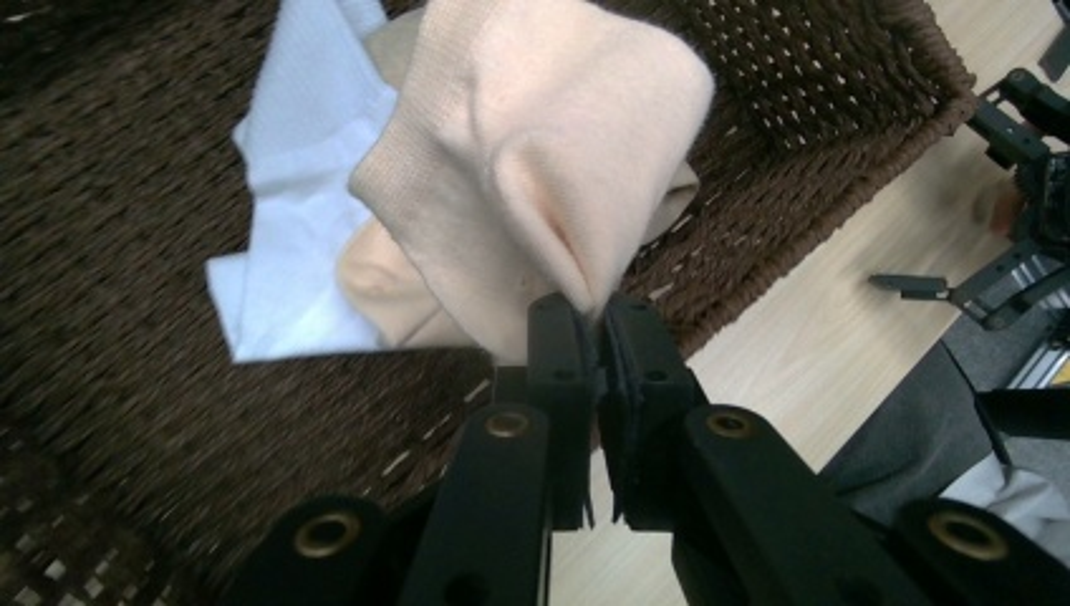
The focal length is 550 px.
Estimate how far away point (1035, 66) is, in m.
0.388
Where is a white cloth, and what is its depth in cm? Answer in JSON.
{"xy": [304, 178], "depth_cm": 24.4}
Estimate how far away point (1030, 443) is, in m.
1.291
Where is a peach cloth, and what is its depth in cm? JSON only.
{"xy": [543, 165], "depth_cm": 10.6}
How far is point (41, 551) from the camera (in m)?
0.189
